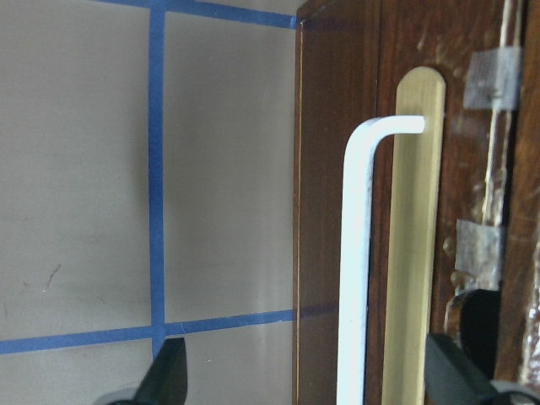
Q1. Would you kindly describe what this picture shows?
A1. A dark brown wooden panel with a white bent handle over a gold-coloured strip stands beside a pale surface marked with blue lines, with dark gripper parts at the bottom edge.

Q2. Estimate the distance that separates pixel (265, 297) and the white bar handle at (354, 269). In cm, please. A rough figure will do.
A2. 17 centimetres

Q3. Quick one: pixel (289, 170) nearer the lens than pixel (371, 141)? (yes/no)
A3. No

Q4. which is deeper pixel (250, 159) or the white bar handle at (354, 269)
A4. Pixel (250, 159)

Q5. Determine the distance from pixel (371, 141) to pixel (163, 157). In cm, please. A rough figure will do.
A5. 17 centimetres

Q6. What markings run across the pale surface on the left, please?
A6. Crossing blue lines

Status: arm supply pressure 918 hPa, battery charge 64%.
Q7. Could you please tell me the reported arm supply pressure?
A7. The arm supply pressure is 918 hPa.

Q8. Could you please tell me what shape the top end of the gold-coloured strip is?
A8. Rounded

